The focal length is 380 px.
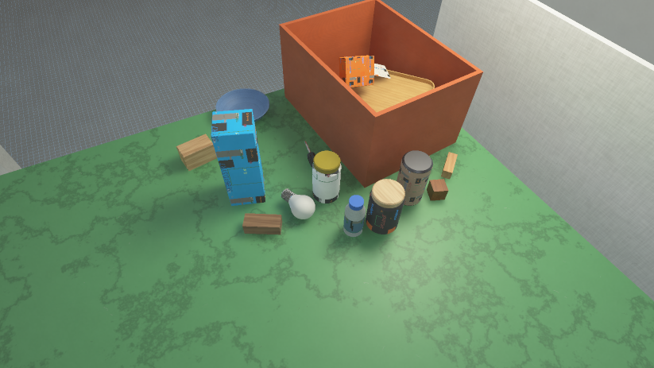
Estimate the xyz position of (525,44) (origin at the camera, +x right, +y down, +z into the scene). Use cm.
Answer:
(53.5, -37.6, 102.4)

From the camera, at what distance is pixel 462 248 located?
81.5cm

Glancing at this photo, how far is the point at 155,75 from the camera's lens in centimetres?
245.4

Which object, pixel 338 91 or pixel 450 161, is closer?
pixel 338 91

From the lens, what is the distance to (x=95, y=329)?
69.7cm

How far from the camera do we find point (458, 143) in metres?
1.02

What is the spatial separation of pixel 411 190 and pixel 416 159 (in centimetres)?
7.1

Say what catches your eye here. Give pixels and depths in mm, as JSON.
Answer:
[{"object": "block", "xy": [437, 189], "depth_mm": 871}, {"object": "bulb", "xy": [299, 204], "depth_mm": 818}, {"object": "jar", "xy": [385, 206], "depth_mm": 753}, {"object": "bowl", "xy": [245, 102], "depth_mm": 1094}]

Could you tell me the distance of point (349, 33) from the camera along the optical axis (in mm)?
1084

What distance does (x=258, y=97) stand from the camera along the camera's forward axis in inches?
42.80

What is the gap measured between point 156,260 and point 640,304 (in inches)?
38.21

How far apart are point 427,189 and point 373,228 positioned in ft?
0.60

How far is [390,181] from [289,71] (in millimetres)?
440

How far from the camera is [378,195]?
0.76 meters

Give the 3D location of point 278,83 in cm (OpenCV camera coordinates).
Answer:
(-30.2, -62.9, 242.6)

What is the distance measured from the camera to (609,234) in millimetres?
1004

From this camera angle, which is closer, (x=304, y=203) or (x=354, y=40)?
(x=304, y=203)

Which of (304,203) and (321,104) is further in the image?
(321,104)
